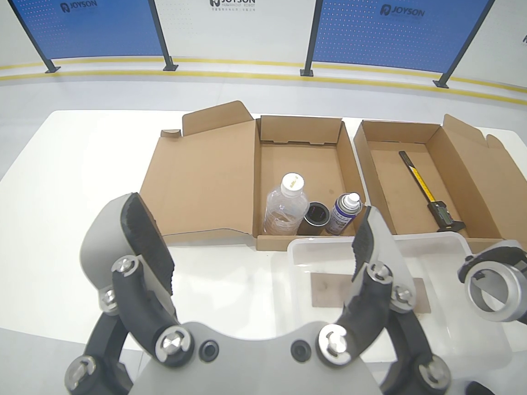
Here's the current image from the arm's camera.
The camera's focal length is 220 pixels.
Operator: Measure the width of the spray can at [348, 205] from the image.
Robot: 0.040m
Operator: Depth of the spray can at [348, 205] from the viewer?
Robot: 0.369m
